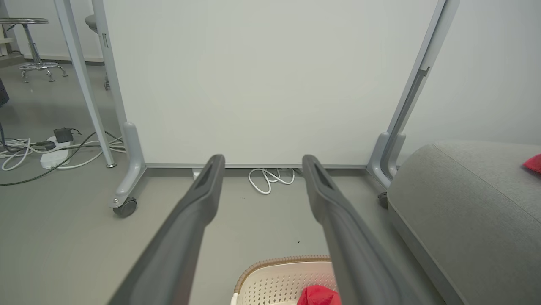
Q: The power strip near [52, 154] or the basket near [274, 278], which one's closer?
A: the basket
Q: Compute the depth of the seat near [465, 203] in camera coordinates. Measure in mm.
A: approximately 424 millimeters
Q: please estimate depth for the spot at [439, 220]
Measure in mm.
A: approximately 473 millimeters
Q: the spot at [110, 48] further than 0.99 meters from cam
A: no
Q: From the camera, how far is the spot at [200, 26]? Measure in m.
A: approximately 0.567 meters
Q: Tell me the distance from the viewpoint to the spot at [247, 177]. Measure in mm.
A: approximately 869 millimeters
